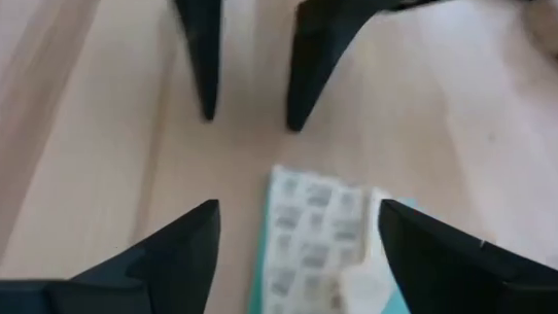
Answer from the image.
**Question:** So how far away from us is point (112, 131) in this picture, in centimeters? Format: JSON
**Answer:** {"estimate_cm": 15.1}

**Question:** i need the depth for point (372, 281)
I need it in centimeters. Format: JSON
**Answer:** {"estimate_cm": 14.8}

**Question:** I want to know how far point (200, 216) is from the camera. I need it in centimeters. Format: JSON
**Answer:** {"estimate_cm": 8.9}

